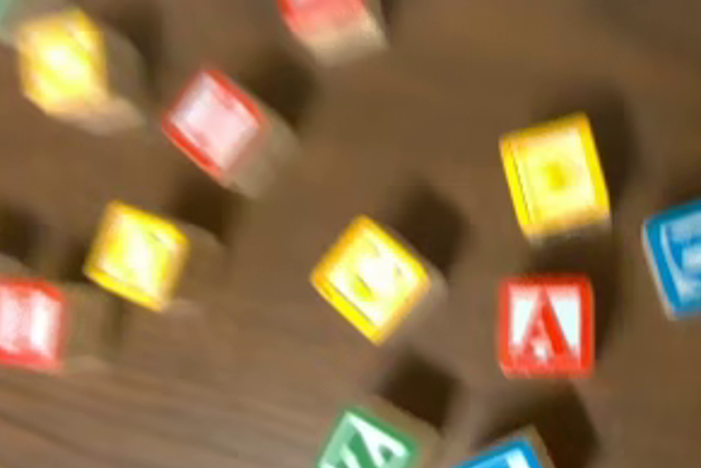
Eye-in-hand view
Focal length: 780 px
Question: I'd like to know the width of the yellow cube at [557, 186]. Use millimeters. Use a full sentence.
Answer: The span of the yellow cube at [557, 186] from edge to edge is 29 millimeters.

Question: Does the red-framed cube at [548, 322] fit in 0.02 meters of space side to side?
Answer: Nope

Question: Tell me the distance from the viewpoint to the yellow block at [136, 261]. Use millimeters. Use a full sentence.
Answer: The yellow block at [136, 261] sits 283 millimeters from the camera.

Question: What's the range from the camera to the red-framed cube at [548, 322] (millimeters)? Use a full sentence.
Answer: The range from the camera to the red-framed cube at [548, 322] is 252 millimeters.

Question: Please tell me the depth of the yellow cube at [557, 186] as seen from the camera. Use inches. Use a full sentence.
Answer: Along the camera's viewing axis, the yellow cube at [557, 186] is 10.1 inches out.

